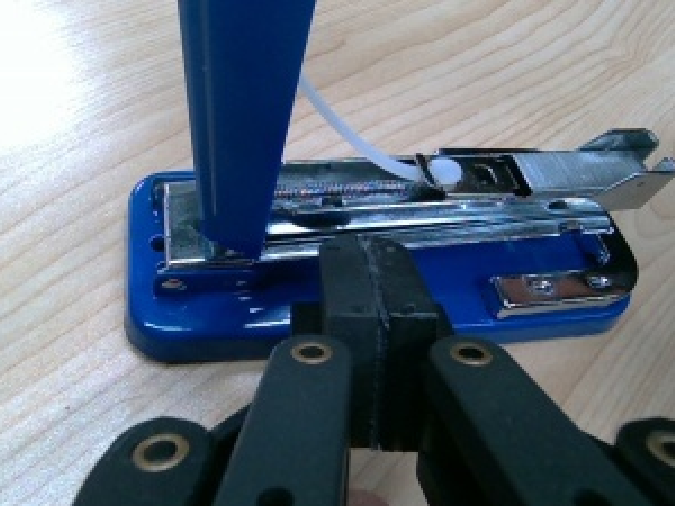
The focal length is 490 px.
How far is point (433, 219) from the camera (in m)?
0.11
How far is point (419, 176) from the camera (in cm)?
11.2
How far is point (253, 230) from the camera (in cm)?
9.7
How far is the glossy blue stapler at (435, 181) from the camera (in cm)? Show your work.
Physical span ≈ 13.2 cm
Edge pixels: (142, 181), (667, 181)
Span in the image = 667 - 142 = 525 px
Distance from the camera = focal length * physical span / span in the image = 490 * 13.2 / 525 = 12.3 cm
